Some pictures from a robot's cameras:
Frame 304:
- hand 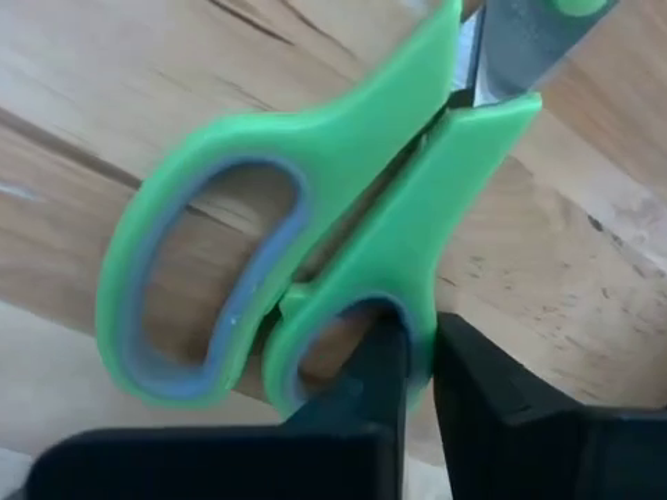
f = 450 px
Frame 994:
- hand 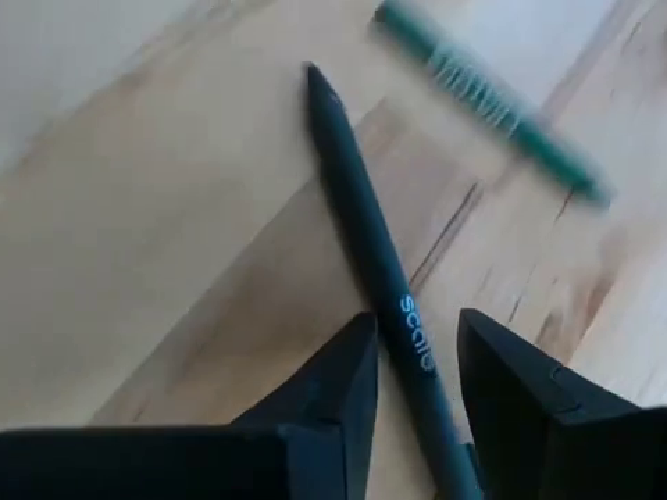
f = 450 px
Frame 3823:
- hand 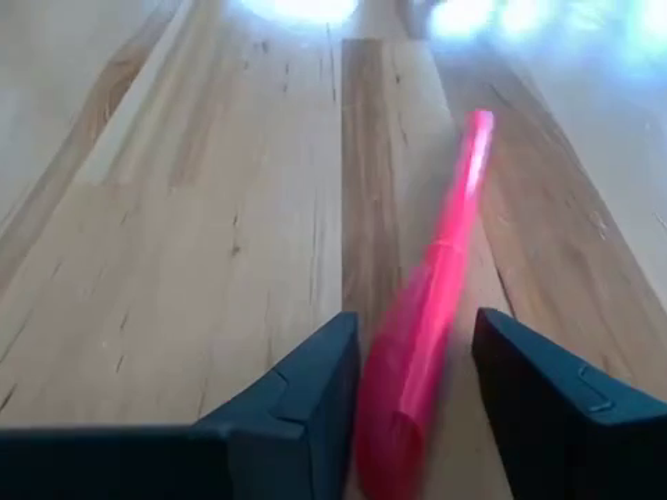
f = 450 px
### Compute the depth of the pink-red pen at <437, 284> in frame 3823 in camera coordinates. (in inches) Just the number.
3.7

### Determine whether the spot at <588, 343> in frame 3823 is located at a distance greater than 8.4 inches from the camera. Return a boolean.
false

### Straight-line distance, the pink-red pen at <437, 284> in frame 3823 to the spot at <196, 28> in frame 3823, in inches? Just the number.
5.5

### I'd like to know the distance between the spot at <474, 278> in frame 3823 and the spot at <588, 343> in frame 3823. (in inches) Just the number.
1.1

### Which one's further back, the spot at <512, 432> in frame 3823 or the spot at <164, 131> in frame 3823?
spot at <164, 131> in frame 3823

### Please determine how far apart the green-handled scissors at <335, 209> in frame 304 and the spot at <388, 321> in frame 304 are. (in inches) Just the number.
1.1

